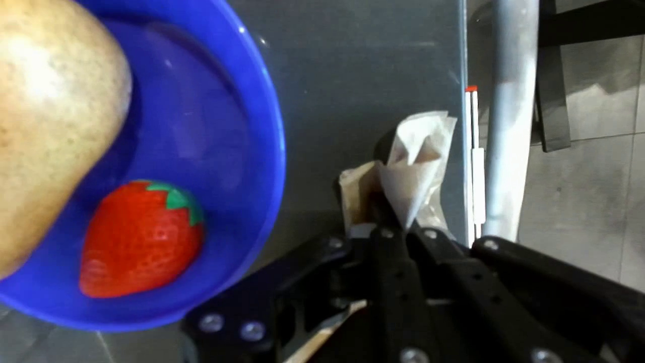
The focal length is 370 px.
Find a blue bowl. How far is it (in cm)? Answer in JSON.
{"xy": [275, 151], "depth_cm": 12.4}
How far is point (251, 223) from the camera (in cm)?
14.3
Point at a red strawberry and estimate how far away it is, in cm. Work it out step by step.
Location: (143, 241)
Endpoints: (136, 292), (151, 181)
Apparent size = √((151 − 136)² + (292 − 181)²) = 112 px
True size ≈ 4.2 cm
Depth = focal length × true size ÷ apparent size = 370 × 4.2 ÷ 112 = 13.9 cm
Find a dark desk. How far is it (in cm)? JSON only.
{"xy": [327, 60], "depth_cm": 15.6}
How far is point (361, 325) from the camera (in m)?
0.088
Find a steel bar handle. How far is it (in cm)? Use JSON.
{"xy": [512, 111], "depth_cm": 24.1}
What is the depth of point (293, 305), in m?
0.100
